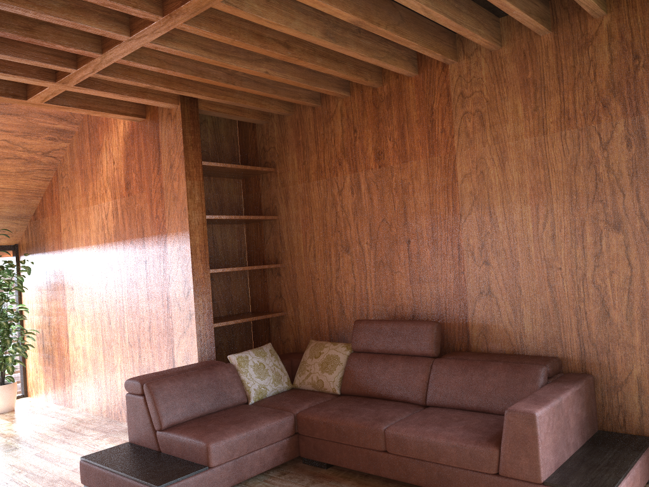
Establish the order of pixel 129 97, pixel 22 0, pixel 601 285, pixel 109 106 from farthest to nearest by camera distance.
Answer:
1. pixel 109 106
2. pixel 129 97
3. pixel 601 285
4. pixel 22 0

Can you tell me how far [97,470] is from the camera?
295 centimetres

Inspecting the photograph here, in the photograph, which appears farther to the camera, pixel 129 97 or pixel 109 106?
pixel 109 106

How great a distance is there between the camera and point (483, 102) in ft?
10.8

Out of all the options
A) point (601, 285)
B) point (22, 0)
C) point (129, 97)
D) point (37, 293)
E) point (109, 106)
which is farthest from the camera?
point (37, 293)

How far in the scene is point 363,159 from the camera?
387 centimetres

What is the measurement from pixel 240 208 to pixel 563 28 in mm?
2760

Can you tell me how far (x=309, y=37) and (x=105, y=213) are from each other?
8.37ft

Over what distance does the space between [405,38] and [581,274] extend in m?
1.55

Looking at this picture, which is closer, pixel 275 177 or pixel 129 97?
pixel 129 97

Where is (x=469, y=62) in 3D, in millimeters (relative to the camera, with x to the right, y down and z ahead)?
(804, -1092, 3331)

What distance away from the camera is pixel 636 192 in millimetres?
2770

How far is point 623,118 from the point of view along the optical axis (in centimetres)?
280

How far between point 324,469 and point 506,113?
225 centimetres

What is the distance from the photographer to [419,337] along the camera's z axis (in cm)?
334

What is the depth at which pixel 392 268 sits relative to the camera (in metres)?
3.74

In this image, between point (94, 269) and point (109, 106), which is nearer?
point (109, 106)

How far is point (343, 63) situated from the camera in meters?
3.44

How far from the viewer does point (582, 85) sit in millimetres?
2920

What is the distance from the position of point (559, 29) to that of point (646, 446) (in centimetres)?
214

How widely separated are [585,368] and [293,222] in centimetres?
229

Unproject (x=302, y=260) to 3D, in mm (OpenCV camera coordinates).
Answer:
(-242, 108, 4289)

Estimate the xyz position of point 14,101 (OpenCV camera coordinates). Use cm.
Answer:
(-198, -90, 348)
